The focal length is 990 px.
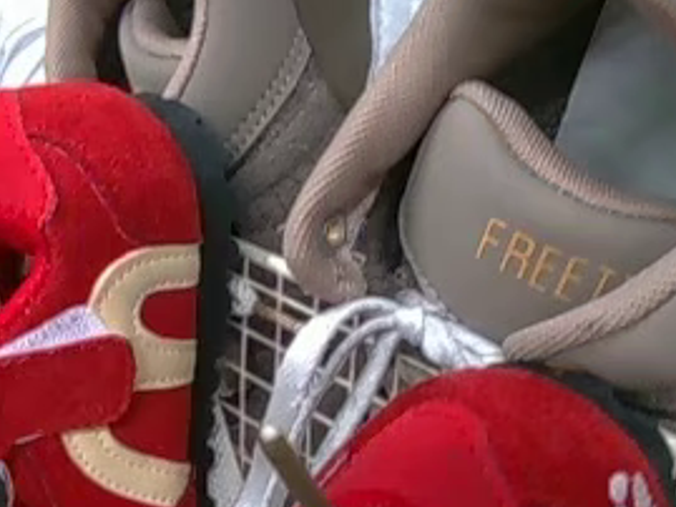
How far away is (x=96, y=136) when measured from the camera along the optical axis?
7.85 inches

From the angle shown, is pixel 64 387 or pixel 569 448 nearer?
pixel 569 448

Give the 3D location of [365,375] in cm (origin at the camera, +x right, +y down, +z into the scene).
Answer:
(0.5, 2.3, 18.6)

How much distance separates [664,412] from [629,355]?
0.011 m

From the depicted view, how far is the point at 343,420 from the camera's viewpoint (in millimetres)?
187

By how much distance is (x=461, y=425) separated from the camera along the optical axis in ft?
0.426

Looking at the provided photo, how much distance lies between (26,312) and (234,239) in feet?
0.161

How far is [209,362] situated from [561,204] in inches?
3.24

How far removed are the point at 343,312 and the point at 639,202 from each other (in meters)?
0.056

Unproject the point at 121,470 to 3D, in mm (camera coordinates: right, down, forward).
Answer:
(-45, 45, 196)

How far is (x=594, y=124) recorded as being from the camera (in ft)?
0.587

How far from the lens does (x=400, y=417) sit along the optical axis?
0.138 m

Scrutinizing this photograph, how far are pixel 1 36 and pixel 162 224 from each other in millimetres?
775

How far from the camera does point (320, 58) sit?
231 millimetres

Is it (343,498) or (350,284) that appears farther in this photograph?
(350,284)

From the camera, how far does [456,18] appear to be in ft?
0.575

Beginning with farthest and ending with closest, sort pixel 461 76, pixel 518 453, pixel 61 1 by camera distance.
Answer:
pixel 61 1, pixel 461 76, pixel 518 453

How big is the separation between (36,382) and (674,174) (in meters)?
0.122

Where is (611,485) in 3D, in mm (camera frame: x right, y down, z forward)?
(37, 32, 134)

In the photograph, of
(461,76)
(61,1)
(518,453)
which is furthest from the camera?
(61,1)

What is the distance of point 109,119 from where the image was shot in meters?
0.204

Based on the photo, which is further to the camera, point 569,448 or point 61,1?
point 61,1

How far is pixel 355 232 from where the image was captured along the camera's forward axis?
19.0cm
